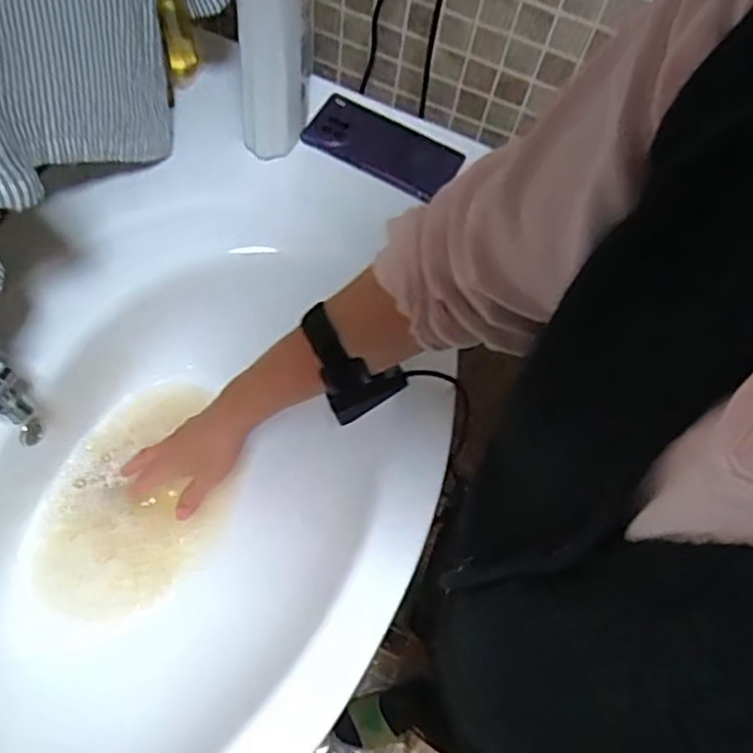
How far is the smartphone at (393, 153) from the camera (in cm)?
70.8
